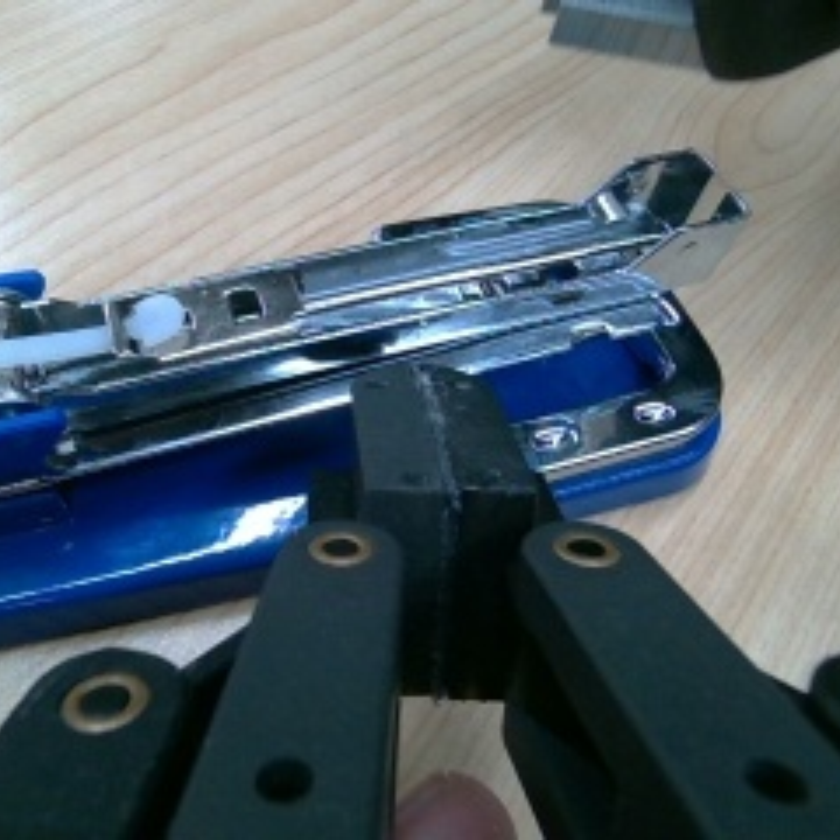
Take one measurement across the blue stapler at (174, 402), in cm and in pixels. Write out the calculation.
Real size: about 4.3 cm
Edge pixels: (156, 292), (208, 600)
Apparent size = sqrt((208 - 156)^2 + (600 - 292)^2) = 312 px
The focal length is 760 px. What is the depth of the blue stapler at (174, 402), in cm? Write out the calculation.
Depth = focal length * real size / apparent size = 760 * 4.3 / 312 = 10.5 cm
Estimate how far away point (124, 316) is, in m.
0.098
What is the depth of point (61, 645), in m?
0.106
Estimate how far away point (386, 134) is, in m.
0.177
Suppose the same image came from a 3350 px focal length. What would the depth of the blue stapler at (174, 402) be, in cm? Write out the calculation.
Depth = focal length * real size / apparent size = 3350 * 4.3 / 312 = 46.2 cm
